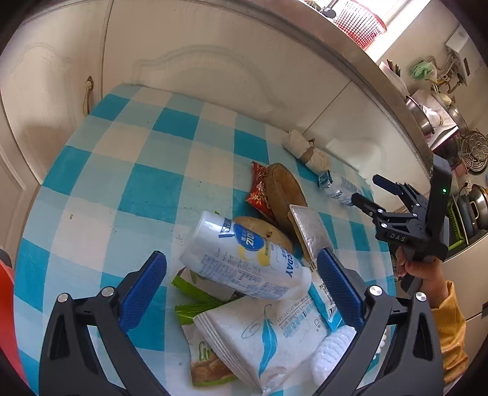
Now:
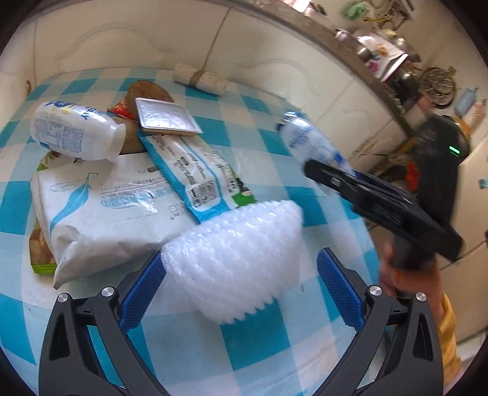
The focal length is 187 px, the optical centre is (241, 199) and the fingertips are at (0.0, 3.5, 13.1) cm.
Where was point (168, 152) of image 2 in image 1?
[316, 275]
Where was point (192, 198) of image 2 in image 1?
[330, 314]
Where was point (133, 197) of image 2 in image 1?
[296, 320]
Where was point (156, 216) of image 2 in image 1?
[310, 332]
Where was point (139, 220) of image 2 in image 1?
[305, 339]
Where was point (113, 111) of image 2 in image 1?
[251, 203]
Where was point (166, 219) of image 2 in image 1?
[315, 332]
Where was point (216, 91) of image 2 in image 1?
[319, 172]
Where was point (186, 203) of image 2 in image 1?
[324, 316]
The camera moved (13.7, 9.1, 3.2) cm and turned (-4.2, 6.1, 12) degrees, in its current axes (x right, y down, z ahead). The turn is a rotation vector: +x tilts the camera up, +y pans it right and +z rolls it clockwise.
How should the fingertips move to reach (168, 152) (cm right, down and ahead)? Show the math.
Same point in image 1: (316, 275)
Lens distortion: too large to triangulate
Estimated depth ≈ 15.2 cm
Right of the camera ≈ -6.4 cm
Down from the camera ≈ -4.1 cm
From the fingertips = (right, down, depth) - fingertips = (-6.4, -4.1, 15.2) - (0.0, 3.5, 13.1) = (-6.4, -7.6, 2.1) cm
Is that point where the fingertips would close? no
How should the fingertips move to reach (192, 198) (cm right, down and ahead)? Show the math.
Same point in image 1: (330, 314)
Lens distortion: too large to triangulate
Estimated depth ≈ 14.1 cm
Right of the camera = (x - centre x) · depth / focal length = (192 - 241) · 14.1 / 187 = -3.7 cm
Down from the camera = (y - centre y) · depth / focal length = (198 - 199) · 14.1 / 187 = -0.1 cm
From the fingertips = (right, down, depth) - fingertips = (-3.7, -0.1, 14.1) - (0.0, 3.5, 13.1) = (-3.7, -3.6, 1.0) cm
Is that point where the fingertips would close? no
